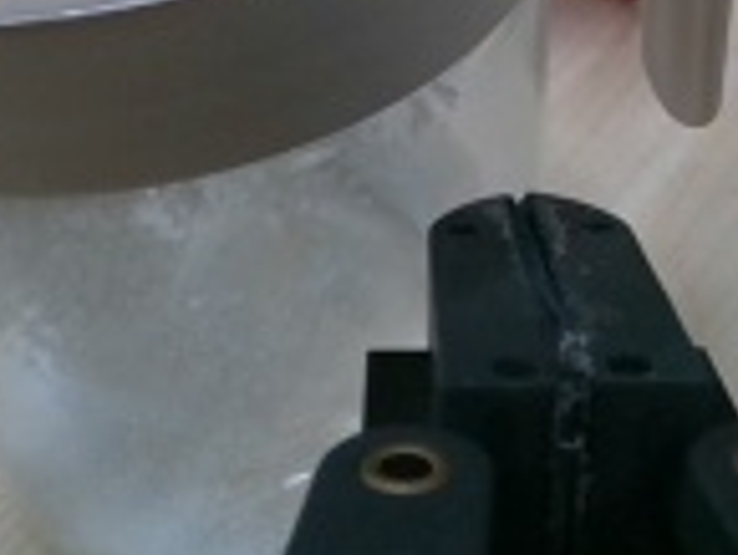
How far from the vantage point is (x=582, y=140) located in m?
0.195

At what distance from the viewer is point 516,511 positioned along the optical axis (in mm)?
76

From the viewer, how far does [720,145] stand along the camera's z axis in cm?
19.2

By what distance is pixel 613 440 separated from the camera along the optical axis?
75mm

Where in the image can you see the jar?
(119, 109)

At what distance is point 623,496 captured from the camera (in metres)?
0.076

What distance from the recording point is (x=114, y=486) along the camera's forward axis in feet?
0.382

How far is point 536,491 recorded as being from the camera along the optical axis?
76mm
